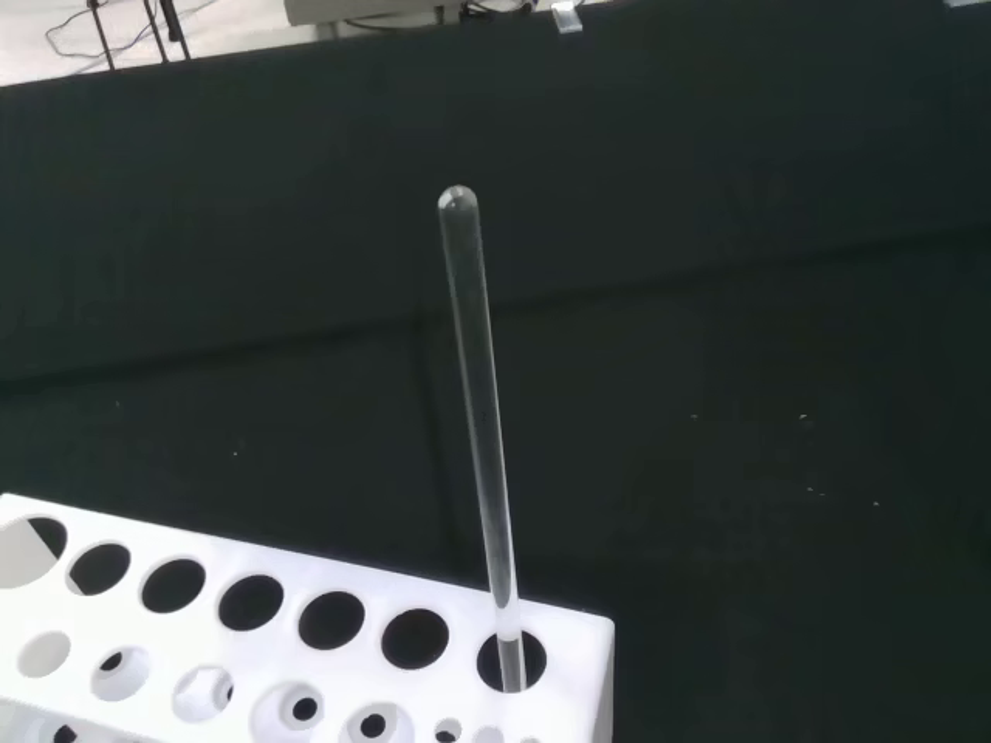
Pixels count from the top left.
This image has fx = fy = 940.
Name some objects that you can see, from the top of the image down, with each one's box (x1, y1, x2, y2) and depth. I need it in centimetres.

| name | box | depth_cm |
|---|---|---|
| clear glass rod | [438, 186, 526, 692] | 19.0 |
| white test tube rack | [0, 494, 613, 743] | 30.7 |

